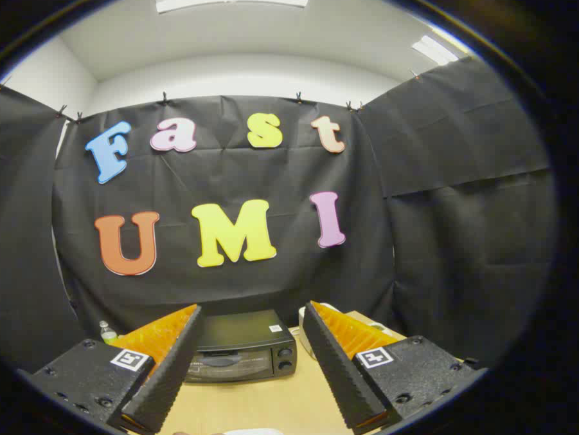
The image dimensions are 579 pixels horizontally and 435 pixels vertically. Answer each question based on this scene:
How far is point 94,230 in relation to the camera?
0.62 meters

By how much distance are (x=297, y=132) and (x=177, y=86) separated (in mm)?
871

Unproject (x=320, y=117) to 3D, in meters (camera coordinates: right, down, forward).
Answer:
(0.220, -0.719, 1.179)

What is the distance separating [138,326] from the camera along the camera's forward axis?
0.61 m

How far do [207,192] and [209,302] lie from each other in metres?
0.55

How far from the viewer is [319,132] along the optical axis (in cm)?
113.5

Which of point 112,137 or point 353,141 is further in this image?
point 353,141

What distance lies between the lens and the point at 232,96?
1.03 m

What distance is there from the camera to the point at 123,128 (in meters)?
0.75

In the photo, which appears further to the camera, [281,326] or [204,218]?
[204,218]

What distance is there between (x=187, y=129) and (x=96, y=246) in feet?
2.58

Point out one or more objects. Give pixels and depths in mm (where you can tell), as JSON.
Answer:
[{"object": "wooden table", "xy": [261, 402]}, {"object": "black toaster oven", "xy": [243, 347], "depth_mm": 403}, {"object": "green label", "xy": [107, 336], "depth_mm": 360}, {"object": "white cup", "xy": [304, 324]}]

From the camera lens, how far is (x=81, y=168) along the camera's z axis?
62.0cm

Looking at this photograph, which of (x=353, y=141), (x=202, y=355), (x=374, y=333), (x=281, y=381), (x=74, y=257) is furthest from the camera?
(x=353, y=141)

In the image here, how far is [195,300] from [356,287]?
809mm

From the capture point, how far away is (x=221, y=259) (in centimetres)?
82.0

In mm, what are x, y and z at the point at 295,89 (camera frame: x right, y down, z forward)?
(95, -1045, 1232)

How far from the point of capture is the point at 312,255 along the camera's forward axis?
0.95 meters
